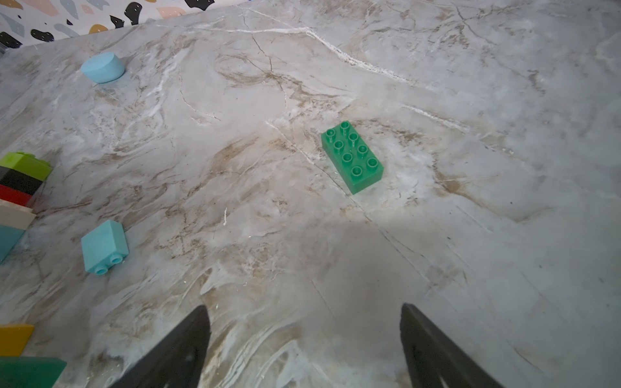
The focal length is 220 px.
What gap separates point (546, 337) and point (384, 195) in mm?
135

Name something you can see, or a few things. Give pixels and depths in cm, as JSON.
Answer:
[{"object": "tabletop", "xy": [487, 208], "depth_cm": 18.2}]

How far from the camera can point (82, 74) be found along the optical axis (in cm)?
38.9

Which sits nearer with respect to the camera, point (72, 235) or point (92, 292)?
point (92, 292)

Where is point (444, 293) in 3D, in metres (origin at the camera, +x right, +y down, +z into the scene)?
(0.103, 0.070, 0.162)

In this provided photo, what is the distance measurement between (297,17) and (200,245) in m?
0.351

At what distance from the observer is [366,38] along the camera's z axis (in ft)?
0.982

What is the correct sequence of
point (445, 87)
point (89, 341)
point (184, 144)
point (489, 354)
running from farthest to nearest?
point (184, 144), point (445, 87), point (89, 341), point (489, 354)

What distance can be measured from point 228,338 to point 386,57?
332 mm

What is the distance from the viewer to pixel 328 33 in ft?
1.045

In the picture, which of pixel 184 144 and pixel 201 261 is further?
pixel 184 144

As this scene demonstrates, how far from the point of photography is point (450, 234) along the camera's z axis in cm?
17.9

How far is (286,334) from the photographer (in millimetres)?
169

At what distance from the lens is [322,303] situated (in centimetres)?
17.3

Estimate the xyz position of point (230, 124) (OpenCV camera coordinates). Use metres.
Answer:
(-0.096, -0.081, 0.275)

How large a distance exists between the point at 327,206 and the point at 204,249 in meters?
0.125

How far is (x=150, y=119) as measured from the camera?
305mm

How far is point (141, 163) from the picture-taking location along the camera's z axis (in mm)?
273
